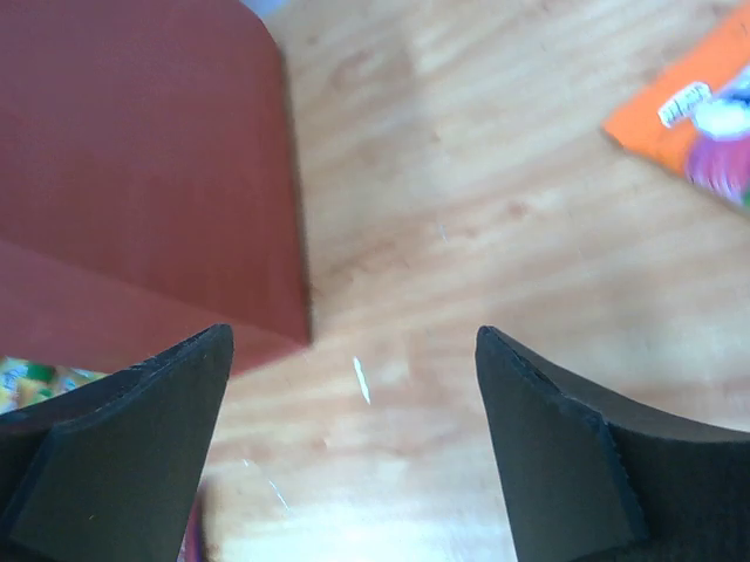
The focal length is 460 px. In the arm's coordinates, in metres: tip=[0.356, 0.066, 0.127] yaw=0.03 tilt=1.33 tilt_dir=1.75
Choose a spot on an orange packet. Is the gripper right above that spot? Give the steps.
Orange packet: pixel (688, 122)
Spot straight below the gripper: (473, 392)
Gap right in the picture: about 0.123 m
Gap up in the picture: about 0.110 m
Picture right, in the arm's axes = (cos(yaw), sin(yaw)) = (cos(0.03), sin(0.03)) = (1.000, 0.030)
Picture up, in the arm's axes = (-sin(yaw), cos(yaw)) = (-0.030, 1.000)
Move = gap right * picture right + gap up * picture up = 0.123 * (1.000, 0.030) + 0.110 * (-0.030, 1.000) = (0.120, 0.114) m
Goal = tip + move = (0.356, 0.066) + (0.120, 0.114) = (0.476, 0.180) m
Distance to move = sqrt(0.120^2 + 0.114^2) = 0.166 m
Lined up (within 0.02 m)? 0.166 >= 0.02, so no
